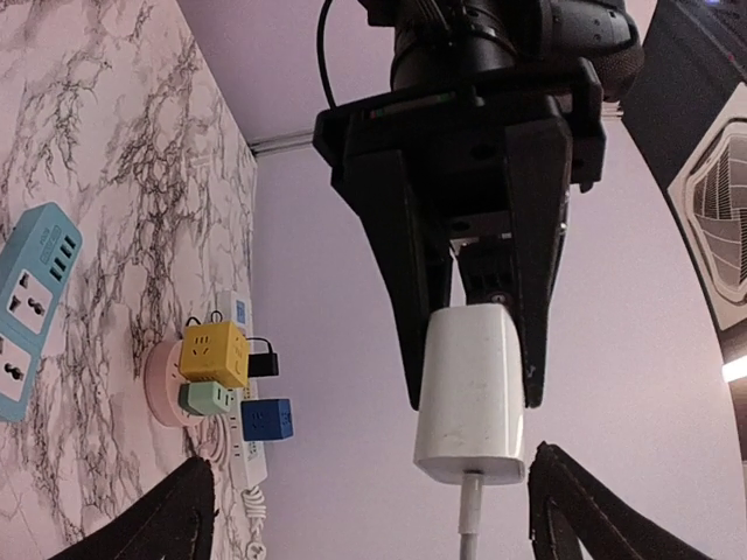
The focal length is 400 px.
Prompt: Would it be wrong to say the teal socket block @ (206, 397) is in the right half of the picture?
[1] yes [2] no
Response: 1

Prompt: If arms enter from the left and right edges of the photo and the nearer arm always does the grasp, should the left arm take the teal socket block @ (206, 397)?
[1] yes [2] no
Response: 1

